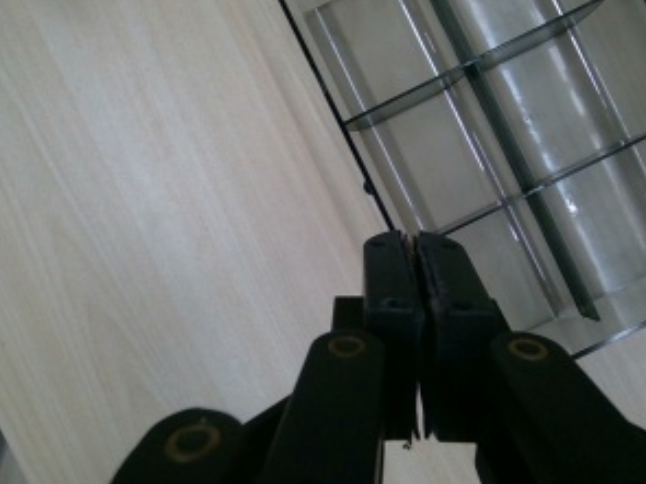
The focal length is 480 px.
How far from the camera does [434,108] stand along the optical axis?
216 millimetres

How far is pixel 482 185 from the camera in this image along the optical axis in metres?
0.214

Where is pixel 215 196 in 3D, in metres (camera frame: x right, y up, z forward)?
(-0.050, 0.022, 0.230)

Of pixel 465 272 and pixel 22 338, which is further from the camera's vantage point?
pixel 22 338

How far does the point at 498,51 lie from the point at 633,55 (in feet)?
0.201

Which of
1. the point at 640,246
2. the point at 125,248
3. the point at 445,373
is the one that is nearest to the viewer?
the point at 445,373

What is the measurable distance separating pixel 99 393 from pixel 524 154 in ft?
0.762

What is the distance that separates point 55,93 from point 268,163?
109 millimetres

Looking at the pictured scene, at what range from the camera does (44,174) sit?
0.783 ft

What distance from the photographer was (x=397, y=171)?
219 millimetres

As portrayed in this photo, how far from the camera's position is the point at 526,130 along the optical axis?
0.690 ft

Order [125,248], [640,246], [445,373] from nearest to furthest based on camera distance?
[445,373] → [640,246] → [125,248]

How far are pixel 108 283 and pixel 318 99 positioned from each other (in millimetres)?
134

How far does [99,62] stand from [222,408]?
0.176 m

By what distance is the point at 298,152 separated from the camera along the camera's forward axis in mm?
225

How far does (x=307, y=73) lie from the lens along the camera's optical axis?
223 millimetres

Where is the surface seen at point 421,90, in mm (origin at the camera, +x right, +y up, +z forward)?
(46, 70, 216)

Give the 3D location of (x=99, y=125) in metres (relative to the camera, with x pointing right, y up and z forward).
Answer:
(-0.106, 0.056, 0.235)

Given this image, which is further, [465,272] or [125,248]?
[125,248]

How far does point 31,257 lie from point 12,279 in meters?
0.015

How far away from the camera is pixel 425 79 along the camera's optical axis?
21.6 centimetres

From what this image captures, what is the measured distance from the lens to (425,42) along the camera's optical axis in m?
0.215
